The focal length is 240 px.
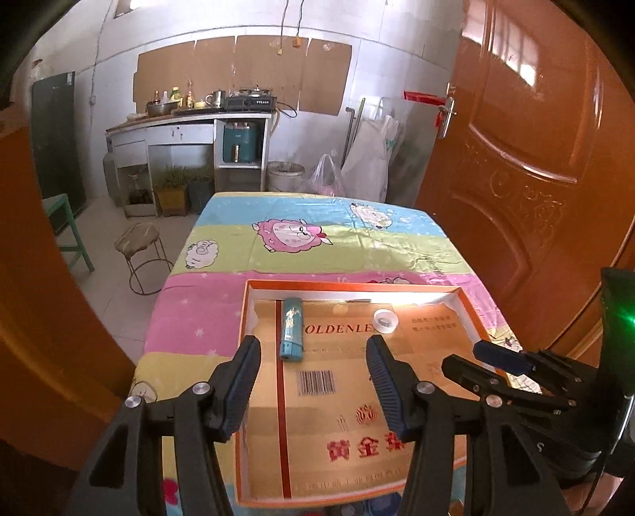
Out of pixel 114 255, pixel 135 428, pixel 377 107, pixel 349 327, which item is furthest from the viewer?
pixel 377 107

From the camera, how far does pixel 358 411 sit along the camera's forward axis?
199 millimetres

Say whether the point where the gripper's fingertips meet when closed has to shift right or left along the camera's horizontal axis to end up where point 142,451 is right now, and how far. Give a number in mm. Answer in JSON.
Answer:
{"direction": "left", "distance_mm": 51}

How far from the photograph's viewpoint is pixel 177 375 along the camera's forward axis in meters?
0.199

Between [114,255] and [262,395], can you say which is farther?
[114,255]

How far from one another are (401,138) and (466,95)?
31.77 inches

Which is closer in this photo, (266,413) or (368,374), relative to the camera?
(266,413)

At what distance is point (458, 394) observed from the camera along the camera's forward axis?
218 mm

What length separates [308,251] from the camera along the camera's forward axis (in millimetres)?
381

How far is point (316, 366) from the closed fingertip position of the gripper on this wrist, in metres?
0.112

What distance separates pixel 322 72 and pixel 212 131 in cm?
97.7

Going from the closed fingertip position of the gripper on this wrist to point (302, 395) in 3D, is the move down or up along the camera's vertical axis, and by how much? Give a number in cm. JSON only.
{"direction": "down", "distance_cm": 7.3}

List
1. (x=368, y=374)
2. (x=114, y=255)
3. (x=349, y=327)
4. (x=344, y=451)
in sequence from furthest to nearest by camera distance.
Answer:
(x=114, y=255)
(x=349, y=327)
(x=368, y=374)
(x=344, y=451)

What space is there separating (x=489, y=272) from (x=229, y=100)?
5.031 feet

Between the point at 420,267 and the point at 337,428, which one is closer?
the point at 337,428

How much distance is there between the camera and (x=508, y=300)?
53.5cm

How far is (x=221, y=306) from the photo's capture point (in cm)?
27.4

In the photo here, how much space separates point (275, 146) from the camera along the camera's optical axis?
170.6 cm

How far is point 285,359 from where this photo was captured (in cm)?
22.9

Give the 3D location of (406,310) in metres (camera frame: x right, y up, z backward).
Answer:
(0.121, -0.045, -0.307)

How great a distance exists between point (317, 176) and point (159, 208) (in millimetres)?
1221

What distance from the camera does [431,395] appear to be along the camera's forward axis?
70 millimetres

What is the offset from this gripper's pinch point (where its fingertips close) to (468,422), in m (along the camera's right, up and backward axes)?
(0.053, -0.015, 0.071)

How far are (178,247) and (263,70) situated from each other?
144.6 cm

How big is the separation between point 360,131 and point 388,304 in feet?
4.727

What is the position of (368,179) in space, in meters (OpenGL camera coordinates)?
(0.308, 0.567, -1.309)

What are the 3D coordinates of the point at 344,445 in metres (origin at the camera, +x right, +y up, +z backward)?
(0.026, -0.148, -0.176)
